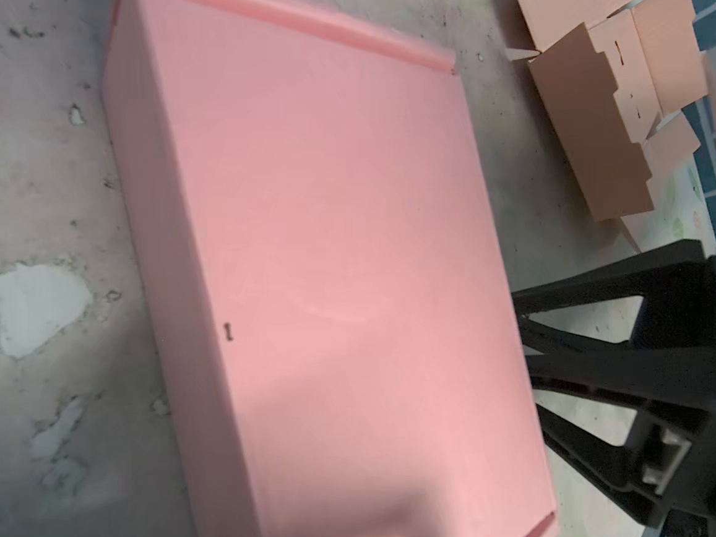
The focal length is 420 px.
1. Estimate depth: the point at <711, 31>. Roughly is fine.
Looks like 53 centimetres.
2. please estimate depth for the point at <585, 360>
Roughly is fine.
About 14 centimetres from the camera.
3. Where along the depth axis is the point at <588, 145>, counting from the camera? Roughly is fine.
The depth is 25 centimetres.
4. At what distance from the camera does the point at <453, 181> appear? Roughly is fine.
The depth is 14 centimetres.
